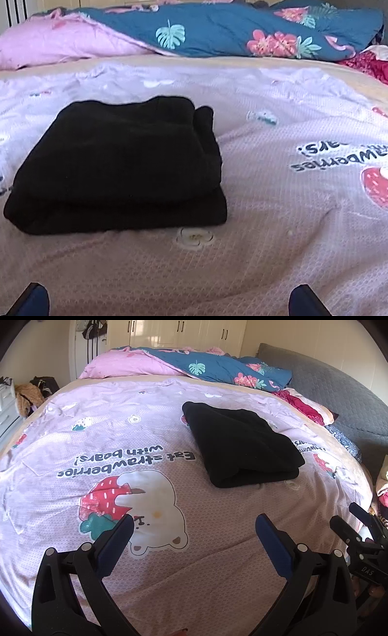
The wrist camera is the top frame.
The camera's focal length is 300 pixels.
The real-world distance between pixel (232, 294) and pixel (119, 46) is approximately 112.3cm.
The real-world distance between pixel (38, 82) and pixel (54, 233) is approximately 59.7cm.
The real-world distance between pixel (9, 70) and pixel (31, 84) is approximately 66.0cm.
The z-distance from the camera to pixel (54, 233) is 24.3cm.
Along the optical axis, pixel (9, 70) lies beyond pixel (232, 294) by 96.9cm.
